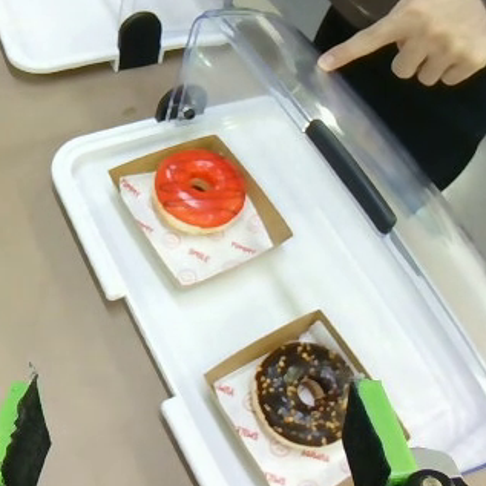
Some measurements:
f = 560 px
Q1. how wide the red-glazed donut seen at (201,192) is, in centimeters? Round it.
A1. 9 cm.

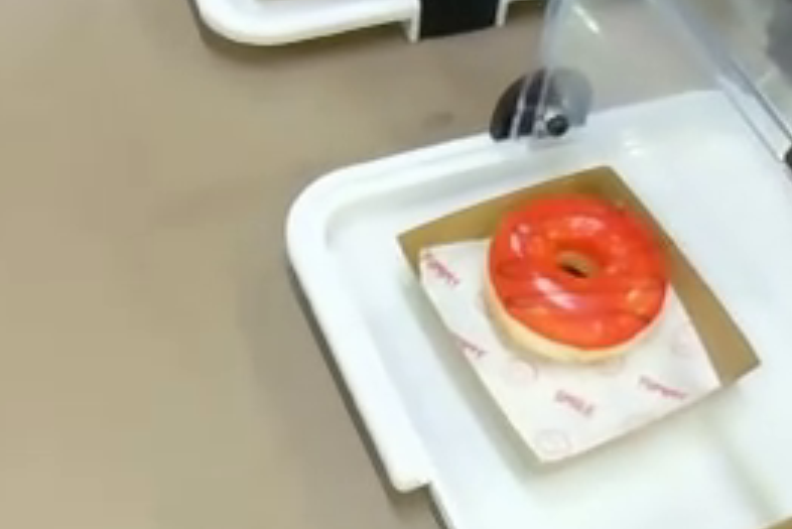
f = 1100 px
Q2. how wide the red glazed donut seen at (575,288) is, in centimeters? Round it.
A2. 9 cm.

